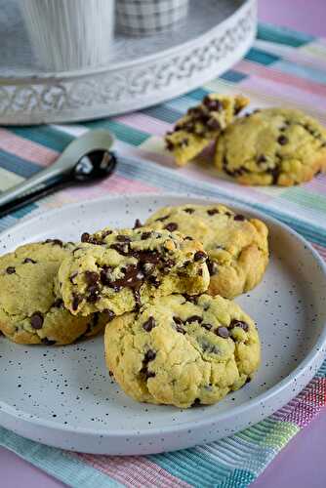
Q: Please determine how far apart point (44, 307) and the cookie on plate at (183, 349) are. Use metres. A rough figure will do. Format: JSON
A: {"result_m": 0.09}
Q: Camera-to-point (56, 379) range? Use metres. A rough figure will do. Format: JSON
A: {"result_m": 0.65}
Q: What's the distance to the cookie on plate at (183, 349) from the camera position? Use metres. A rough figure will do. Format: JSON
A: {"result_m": 0.62}
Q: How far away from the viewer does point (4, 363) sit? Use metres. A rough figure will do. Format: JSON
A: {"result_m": 0.66}
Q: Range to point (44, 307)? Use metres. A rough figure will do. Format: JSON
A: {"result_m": 0.66}
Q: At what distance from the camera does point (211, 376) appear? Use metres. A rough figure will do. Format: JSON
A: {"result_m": 0.62}
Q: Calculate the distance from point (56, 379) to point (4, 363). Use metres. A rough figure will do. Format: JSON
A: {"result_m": 0.03}
